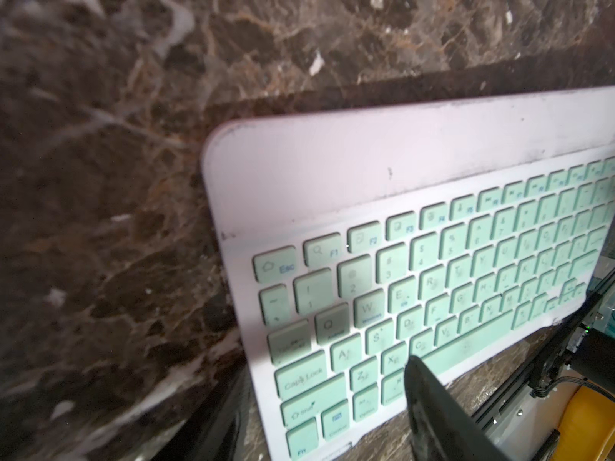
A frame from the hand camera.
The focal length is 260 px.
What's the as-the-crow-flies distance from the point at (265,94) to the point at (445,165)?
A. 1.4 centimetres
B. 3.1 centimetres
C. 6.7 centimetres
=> C
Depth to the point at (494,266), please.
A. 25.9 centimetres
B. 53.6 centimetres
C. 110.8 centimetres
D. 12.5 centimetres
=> D
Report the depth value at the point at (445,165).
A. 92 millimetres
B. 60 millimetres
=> A
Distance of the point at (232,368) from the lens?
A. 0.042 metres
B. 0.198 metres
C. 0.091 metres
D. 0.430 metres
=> C
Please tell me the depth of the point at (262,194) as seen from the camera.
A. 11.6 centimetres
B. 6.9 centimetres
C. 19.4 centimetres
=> B
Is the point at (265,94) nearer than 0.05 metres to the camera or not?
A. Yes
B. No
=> B
